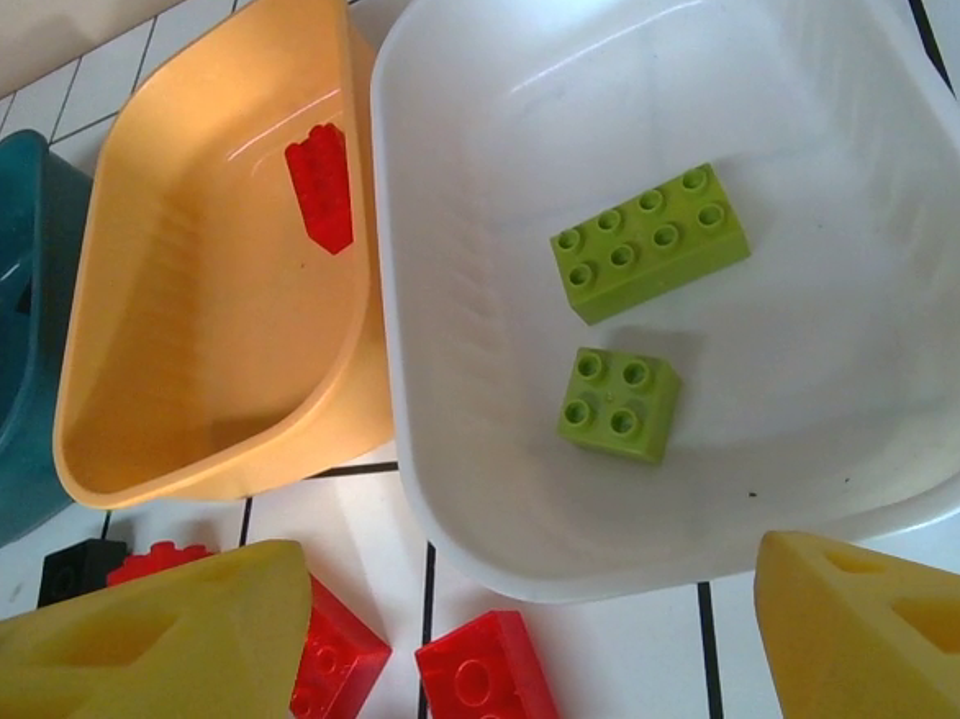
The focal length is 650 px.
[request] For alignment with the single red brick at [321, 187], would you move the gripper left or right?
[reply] My answer: left.
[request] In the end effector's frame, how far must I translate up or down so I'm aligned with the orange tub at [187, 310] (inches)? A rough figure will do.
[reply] The gripper should go 3 inches down.
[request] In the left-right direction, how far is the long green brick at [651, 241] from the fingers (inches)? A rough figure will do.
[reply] Maybe 2 inches to the right.
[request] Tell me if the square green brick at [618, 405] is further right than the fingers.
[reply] Yep
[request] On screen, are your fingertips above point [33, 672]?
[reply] Yep.
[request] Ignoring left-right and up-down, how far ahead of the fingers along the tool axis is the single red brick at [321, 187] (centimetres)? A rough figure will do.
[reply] 24 centimetres ahead.
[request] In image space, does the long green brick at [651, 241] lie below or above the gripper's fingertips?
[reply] The long green brick at [651, 241] appears above the gripper's fingertips in the picture.
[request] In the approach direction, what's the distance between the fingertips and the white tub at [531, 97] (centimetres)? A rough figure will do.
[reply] Approx. 25 centimetres.
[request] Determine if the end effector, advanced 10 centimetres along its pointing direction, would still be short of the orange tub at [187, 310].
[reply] Yep
